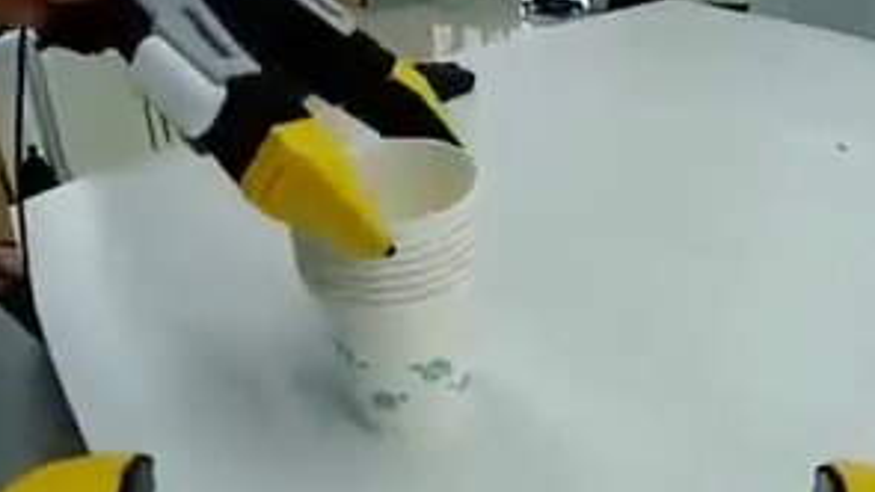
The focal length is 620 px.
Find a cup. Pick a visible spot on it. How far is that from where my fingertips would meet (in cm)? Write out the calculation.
Where the fingertips would meet: pixel (531, 417), depth: about 12.8 cm
Cup: pixel (398, 312), depth: about 20.6 cm
Forward = object depth - fingertip depth = 20.6 - 12.8 = 7.8 cm
Right of the fingertips: about -3.9 cm
Down from the fingertips: about -0.5 cm
Distance = sqrt(forward^2 + right^2 + down^2) = sqrt(7.8^2 + (-3.9)^2 + (-0.5)^2) = 8.7 cm
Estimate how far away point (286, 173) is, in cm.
17.9
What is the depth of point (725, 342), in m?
0.300
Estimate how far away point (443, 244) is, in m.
0.204
